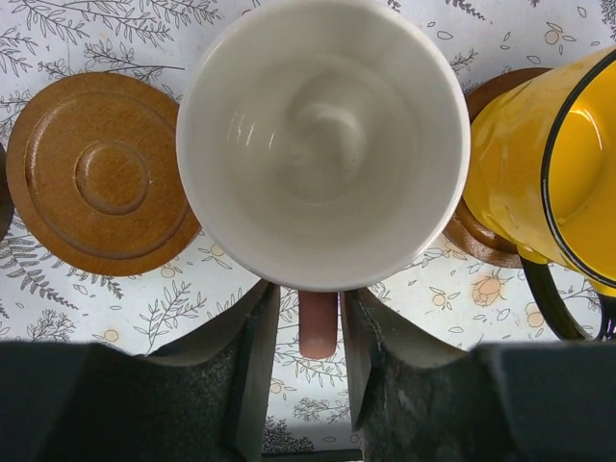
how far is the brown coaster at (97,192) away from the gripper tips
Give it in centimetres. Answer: 13.9 centimetres
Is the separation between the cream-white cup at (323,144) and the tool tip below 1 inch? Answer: No
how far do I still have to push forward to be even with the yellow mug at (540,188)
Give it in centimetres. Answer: 1.1 centimetres
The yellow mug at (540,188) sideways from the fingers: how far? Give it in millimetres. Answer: 77 millimetres right
